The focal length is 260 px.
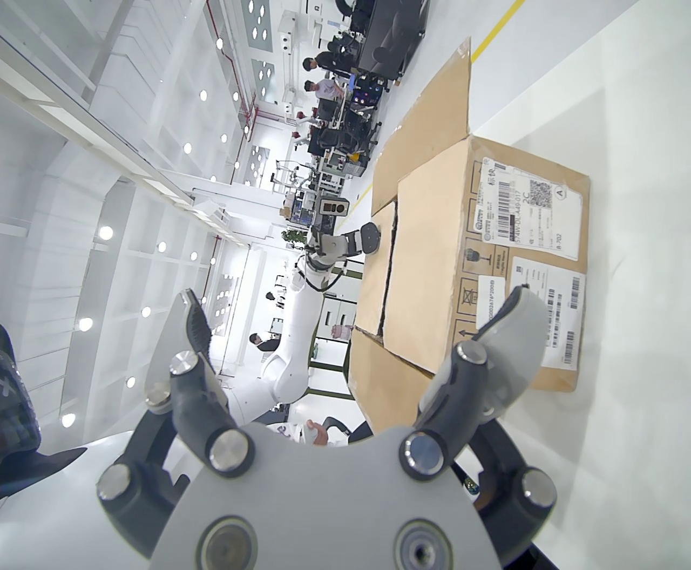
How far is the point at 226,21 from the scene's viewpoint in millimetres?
4888

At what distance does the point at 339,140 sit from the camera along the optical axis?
171.69 inches

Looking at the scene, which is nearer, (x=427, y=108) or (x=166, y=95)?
(x=427, y=108)

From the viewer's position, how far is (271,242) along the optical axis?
7.241m

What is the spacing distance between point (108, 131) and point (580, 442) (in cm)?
536.2

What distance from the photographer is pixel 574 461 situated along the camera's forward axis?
0.745ft

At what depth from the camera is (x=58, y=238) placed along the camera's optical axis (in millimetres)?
3505

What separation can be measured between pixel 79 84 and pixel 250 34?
144.27 inches

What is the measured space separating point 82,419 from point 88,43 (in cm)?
608.1

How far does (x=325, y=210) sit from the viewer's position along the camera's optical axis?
0.534 metres

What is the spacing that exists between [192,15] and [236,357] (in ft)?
24.324

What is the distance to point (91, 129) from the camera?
3343mm

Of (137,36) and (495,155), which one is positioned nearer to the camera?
(495,155)

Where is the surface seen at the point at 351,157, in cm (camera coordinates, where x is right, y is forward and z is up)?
(25.7, 458.4, 204.9)

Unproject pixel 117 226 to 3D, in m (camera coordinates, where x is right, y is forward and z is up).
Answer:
(-3.874, 4.407, 0.800)

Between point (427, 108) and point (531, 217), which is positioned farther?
point (427, 108)

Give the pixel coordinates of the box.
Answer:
[486, 243]

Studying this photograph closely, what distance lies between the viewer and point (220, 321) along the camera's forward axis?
23.515ft
